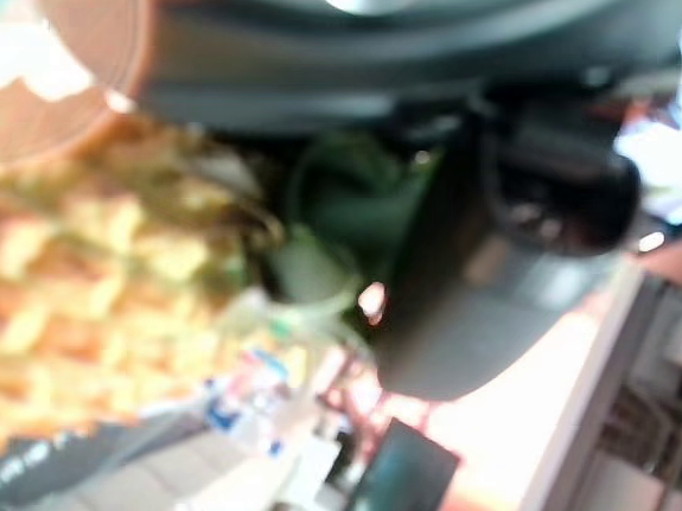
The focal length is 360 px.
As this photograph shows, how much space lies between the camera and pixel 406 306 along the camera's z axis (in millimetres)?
89

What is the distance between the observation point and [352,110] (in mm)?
71

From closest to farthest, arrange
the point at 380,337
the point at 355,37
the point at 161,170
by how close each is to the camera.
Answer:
the point at 355,37
the point at 161,170
the point at 380,337

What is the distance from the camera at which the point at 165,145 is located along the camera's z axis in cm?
8.1

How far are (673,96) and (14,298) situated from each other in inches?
5.95

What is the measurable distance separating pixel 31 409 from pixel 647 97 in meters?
0.156

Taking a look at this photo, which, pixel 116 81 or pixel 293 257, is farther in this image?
pixel 293 257

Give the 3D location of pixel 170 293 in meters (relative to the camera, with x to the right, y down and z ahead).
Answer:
(-0.046, 0.010, 0.101)

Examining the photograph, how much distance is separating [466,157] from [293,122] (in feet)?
0.113

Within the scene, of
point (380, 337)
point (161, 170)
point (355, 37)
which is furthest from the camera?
point (380, 337)

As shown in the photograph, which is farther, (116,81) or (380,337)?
(380,337)

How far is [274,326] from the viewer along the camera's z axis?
113mm

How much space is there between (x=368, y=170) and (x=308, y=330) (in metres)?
0.051

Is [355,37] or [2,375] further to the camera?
[2,375]

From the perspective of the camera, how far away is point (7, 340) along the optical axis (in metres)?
0.097

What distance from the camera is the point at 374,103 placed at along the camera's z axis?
0.070 metres

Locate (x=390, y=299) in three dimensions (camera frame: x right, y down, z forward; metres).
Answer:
(0.014, 0.012, 0.099)

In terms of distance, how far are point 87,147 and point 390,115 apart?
0.063 metres

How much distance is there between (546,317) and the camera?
0.192 ft

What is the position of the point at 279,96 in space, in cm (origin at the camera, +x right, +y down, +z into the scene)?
(-1.1, -2.9, 6.8)

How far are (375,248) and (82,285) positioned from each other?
0.076 meters

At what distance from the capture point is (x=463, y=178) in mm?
60

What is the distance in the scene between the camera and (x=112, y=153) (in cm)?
8.1
